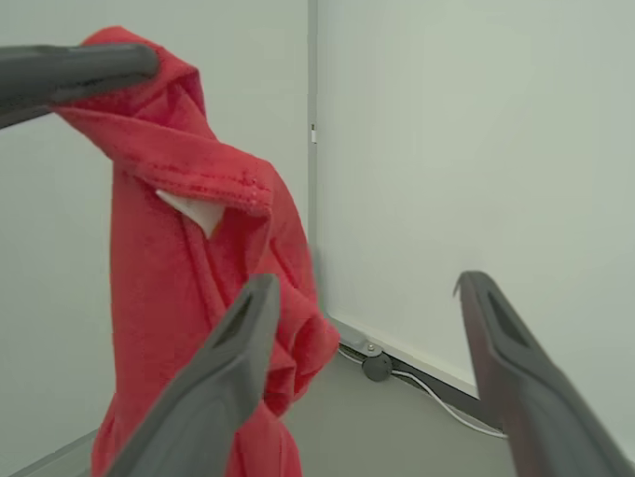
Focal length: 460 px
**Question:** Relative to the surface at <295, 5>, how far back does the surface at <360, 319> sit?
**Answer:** Subtracting the depth of the surface at <295, 5> from that of the surface at <360, 319> gives 18.5 centimetres.

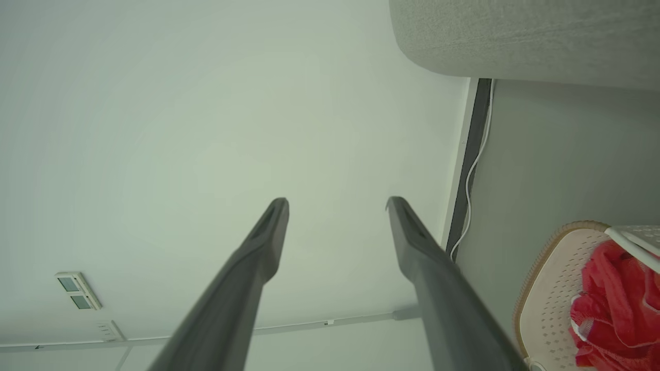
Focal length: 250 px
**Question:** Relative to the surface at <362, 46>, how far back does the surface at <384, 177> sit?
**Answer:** Subtracting the depth of the surface at <362, 46> from that of the surface at <384, 177> gives 18.7 centimetres.

